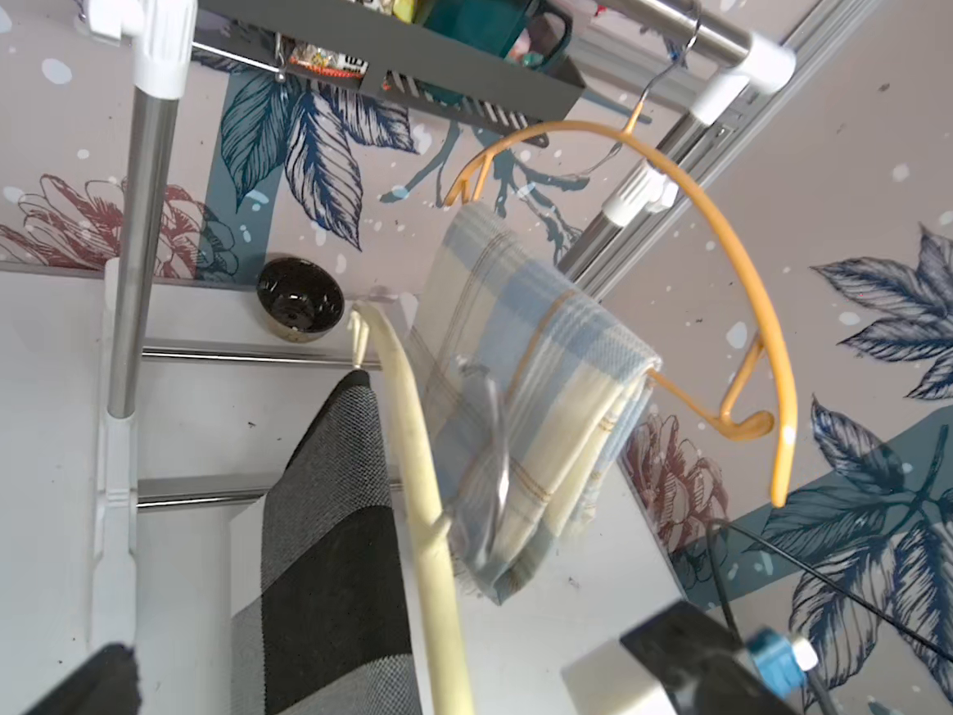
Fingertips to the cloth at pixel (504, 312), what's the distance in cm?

38.5cm in a straight line.

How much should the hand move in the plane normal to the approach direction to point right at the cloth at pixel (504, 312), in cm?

The gripper should go 7.1cm right and 8.7cm down.

